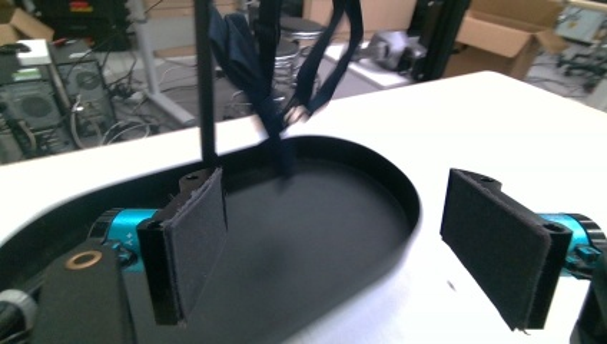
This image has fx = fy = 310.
1. Which object lies further away from the lens, the point at [400, 251] or the point at [132, 138]? Use a full sentence.
Between the point at [132, 138] and the point at [400, 251], the one that lies farther from the camera is the point at [132, 138].
2. The point at [0, 148] vs the point at [92, 162]: how much deeper into the scene is the first in meters? Roughly is fine. Use a full sentence.
The range offset of the point at [0, 148] beyond the point at [92, 162] is 1.0 metres.
3. Tell me the distance from the viewpoint to the point at [47, 252]. [meters] Roughly is fine. Use a full sentence.
From where the picture was taken, the point at [47, 252] is about 0.2 metres away.
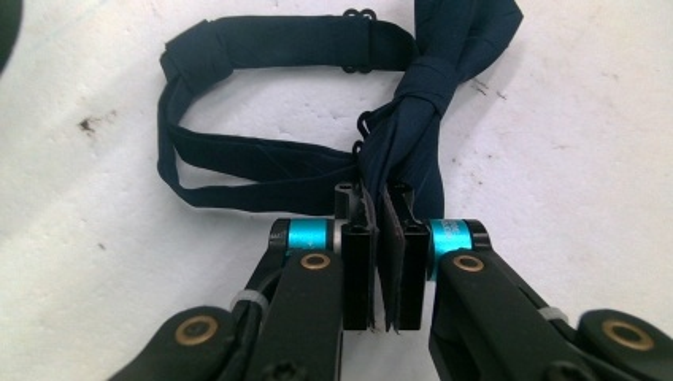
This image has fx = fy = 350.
4. Which object lies further away from the lens, the point at [359, 280] or the point at [651, 189]? Use a full sentence.
Between the point at [651, 189] and the point at [359, 280], the one that lies farther from the camera is the point at [651, 189].
5. Tell me the distance from the viewpoint to the point at [89, 151]. [meters] Roughly is fine. Use a full sentence.
From where the picture was taken, the point at [89, 151] is about 0.1 metres away.
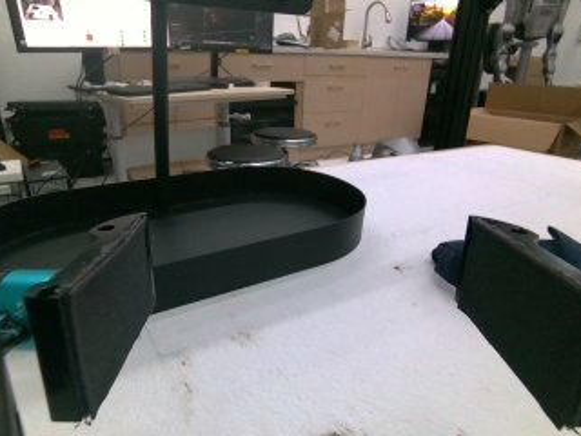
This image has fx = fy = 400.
6. Which object lies further away from the lens, the point at [382, 317] or the point at [376, 73]? Use a full sentence.
Between the point at [376, 73] and the point at [382, 317], the one that lies farther from the camera is the point at [376, 73].
7. Tell me the distance from the viewpoint to the point at [414, 97]. [meters] Roughly is fine. Use a full sentence.
From where the picture was taken, the point at [414, 97] is about 3.6 metres away.
